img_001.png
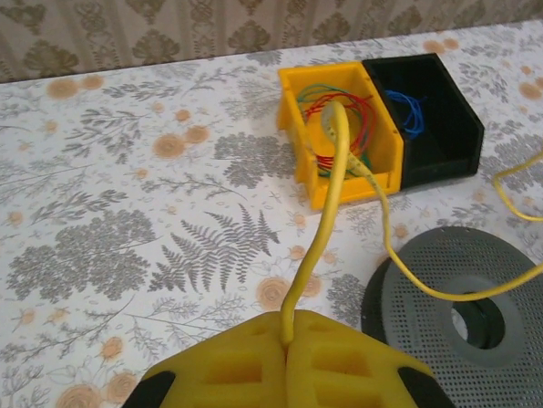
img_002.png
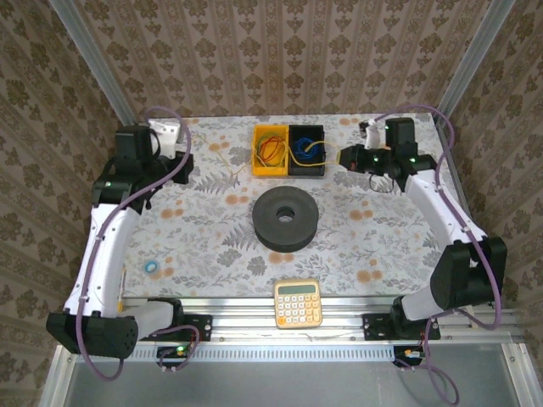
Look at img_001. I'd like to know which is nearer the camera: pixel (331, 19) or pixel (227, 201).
Pixel (227, 201)
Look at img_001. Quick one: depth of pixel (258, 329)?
3.2 inches
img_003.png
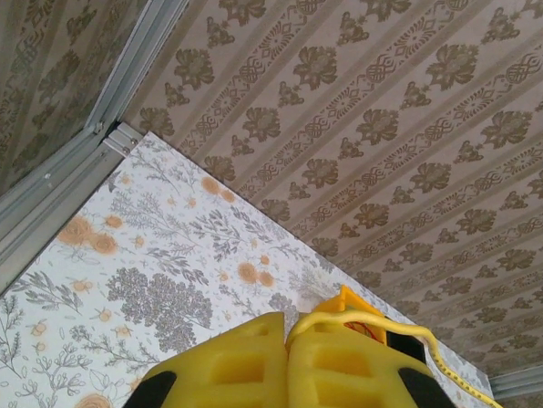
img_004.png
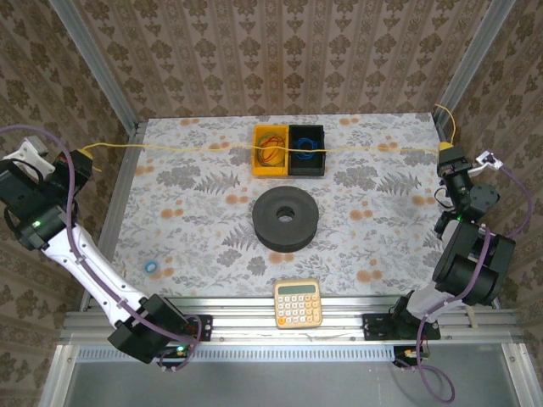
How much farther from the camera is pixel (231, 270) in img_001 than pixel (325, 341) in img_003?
13.3 inches
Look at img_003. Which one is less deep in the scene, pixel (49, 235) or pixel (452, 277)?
Pixel (49, 235)
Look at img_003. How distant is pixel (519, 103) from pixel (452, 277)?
16.1 inches
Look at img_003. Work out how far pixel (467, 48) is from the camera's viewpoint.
18.9 inches
